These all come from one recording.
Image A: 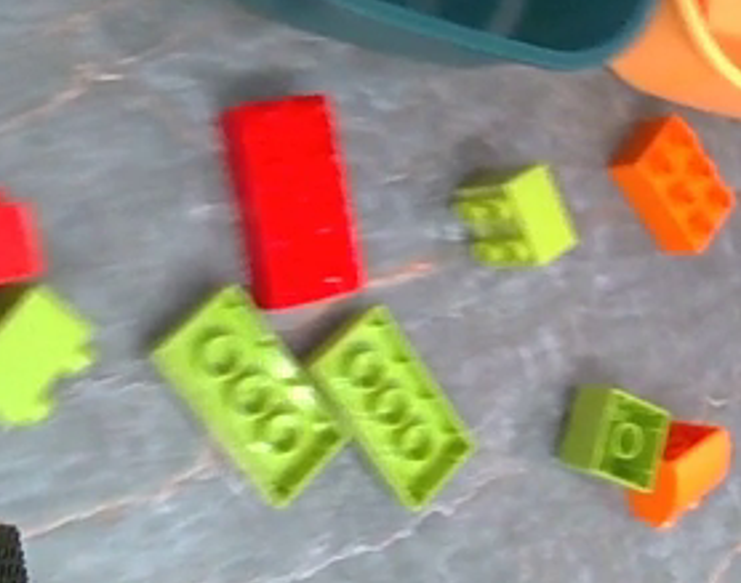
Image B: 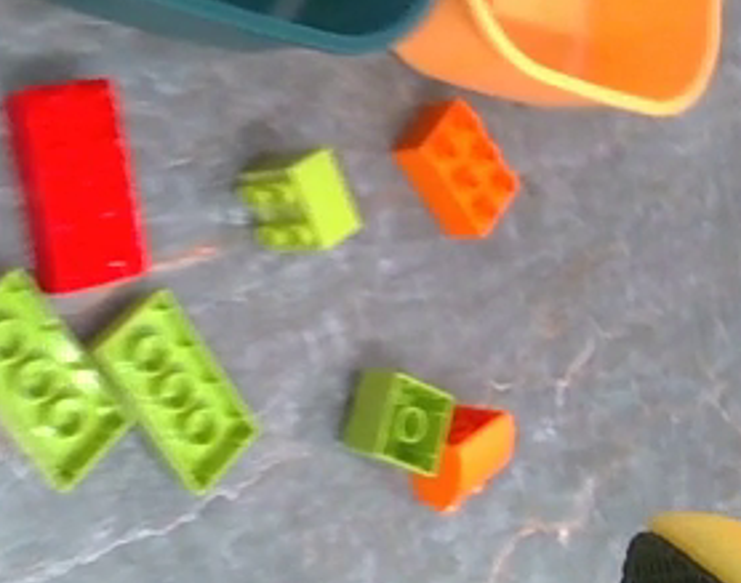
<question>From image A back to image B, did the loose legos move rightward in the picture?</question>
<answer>no</answer>
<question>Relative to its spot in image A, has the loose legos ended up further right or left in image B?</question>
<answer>left</answer>
